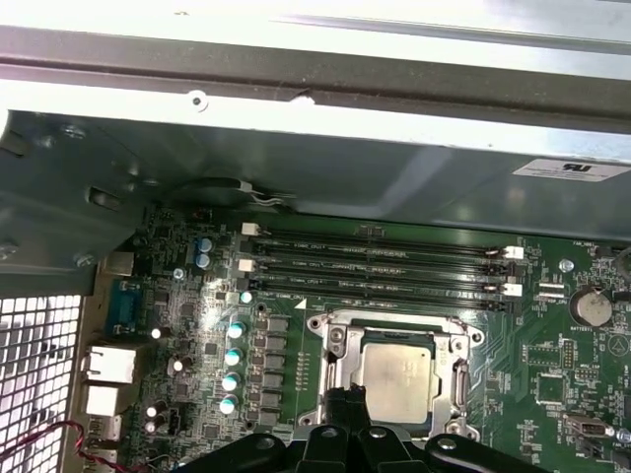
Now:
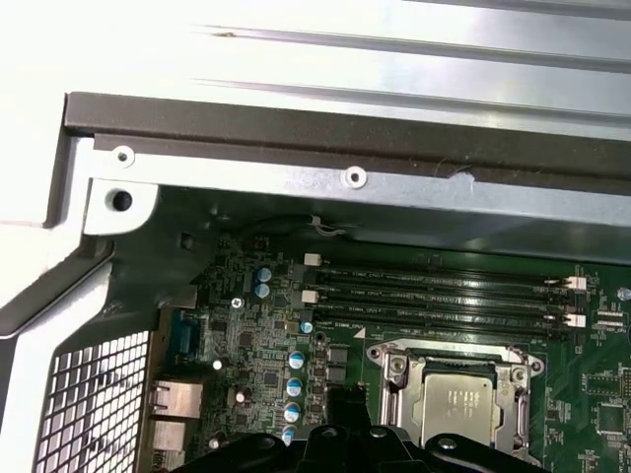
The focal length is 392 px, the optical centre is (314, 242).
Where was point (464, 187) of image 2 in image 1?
[303, 110]
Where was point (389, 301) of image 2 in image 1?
[330, 271]
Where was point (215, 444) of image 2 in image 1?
[153, 413]
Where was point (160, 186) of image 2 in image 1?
[11, 112]
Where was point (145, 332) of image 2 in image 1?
[76, 296]
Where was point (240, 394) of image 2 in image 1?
[177, 363]
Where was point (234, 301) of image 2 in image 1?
[176, 271]
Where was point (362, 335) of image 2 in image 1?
[303, 306]
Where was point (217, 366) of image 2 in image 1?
[156, 334]
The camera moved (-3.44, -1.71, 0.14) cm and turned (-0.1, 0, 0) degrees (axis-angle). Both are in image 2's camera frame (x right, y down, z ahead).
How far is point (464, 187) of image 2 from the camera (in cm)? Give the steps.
Match in image 1: (303, 110)
Lens distortion: small
With the camera's turn undone = (303, 110) rotated by (0.1, 0, 0) degrees = (303, 109)
Shift in x = 303 - 464 = -161 px
Pixels from centre = 303 - 314 = -11 px
Depth = (focal length * move right - pixels from centre * move ahead) / shift = (392 * (-3.44) - (-11) * 0.14) / (-161) = (-1348.48 - (-1.54)) / (-161) = -1346.94 / (-161) = 8.4 cm
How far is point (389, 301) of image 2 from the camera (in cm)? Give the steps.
Match in image 1: (330, 271)
Lens distortion: small
With the camera's turn undone = (330, 271) rotated by (0.1, 0, 0) degrees = (330, 270)
Shift in x = 330 - 389 = -59 px
Pixels from centre = 330 - 314 = 16 px
Depth = (focal length * move right - pixels from centre * move ahead) / shift = (392 * (-3.44) - 16 * 0.14) / (-59) = (-1348.48 - 2.24) / (-59) = -1350.72 / (-59) = 22.9 cm
